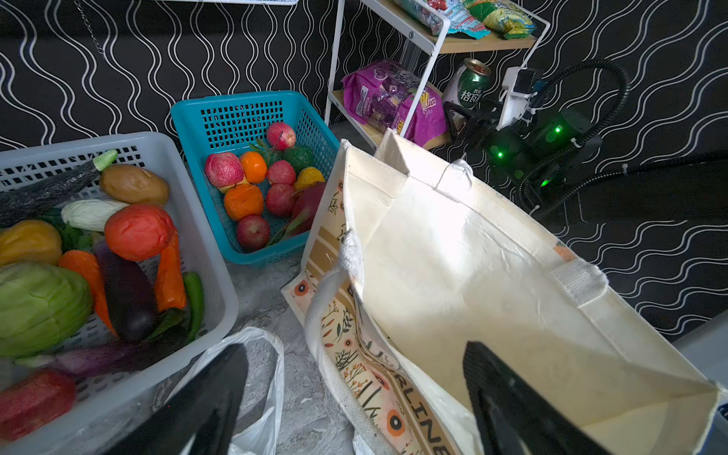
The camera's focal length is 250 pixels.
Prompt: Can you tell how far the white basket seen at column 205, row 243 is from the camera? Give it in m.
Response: 0.335

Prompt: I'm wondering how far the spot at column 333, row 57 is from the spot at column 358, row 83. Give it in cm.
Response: 9.0

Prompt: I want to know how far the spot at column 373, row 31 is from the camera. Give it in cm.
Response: 63.9

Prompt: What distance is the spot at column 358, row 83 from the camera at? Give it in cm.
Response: 42.6

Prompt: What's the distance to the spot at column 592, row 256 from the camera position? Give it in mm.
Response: 570

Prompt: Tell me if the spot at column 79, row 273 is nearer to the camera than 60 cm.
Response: yes

